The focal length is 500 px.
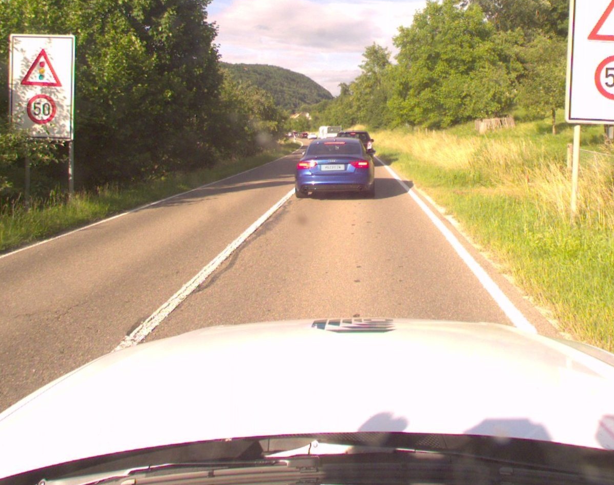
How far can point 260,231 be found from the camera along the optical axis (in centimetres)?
782

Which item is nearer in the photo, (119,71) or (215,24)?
(119,71)

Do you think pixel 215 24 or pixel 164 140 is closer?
pixel 164 140

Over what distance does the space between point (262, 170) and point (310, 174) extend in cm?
999

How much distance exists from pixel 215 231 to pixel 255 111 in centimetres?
3419

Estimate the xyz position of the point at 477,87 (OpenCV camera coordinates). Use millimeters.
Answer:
(12101, -10618, 33077)

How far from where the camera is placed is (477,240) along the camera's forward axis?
6.78m

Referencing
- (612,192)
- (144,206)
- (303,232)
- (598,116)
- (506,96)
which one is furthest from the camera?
(506,96)

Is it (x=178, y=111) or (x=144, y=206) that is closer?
(x=144, y=206)

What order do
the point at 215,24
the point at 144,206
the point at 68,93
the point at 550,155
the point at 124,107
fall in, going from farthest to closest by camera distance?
1. the point at 215,24
2. the point at 550,155
3. the point at 124,107
4. the point at 144,206
5. the point at 68,93

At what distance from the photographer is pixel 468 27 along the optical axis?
1574 inches

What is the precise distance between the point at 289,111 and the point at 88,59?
38.7 metres

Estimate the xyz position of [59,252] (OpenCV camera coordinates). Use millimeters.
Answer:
(-3192, 79, 6958)

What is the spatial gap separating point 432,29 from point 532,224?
38.7 m

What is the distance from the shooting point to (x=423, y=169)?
17.0 metres

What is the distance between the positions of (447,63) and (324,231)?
38.0m

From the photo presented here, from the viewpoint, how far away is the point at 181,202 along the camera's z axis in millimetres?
11447

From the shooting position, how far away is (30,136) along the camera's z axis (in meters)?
9.88

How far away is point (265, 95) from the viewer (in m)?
42.7

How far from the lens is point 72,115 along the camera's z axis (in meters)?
9.75

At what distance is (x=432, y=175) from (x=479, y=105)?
20566 mm

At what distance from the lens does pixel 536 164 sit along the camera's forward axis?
13.9 metres

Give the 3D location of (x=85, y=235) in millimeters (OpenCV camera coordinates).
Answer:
(-3310, -150, 7954)
